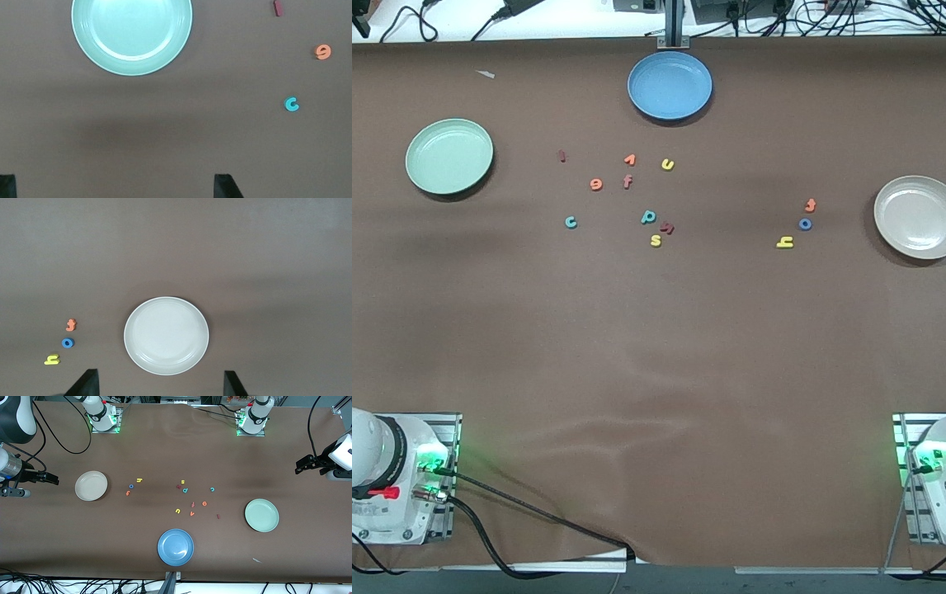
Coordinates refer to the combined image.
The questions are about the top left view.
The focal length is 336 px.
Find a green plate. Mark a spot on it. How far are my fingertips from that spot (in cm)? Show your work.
Where the fingertips would meet: at (116, 181), depth ~ 16.4 cm
Green plate: at (132, 15), depth ~ 56.6 cm
Ahead = object depth - fingertip depth = 56.6 - 16.4 = 40.2 cm
Right of the fingertips ~ 0.2 cm
Down from the fingertips ~ -12.9 cm
Distance = sqrt(ahead**2 + right**2 + down**2) = sqrt(40.2**2 + 0.2**2 + (-12.9)**2) = 42.2 cm
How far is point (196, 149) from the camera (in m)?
0.60
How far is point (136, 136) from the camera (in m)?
0.60
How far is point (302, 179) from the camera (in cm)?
61.1
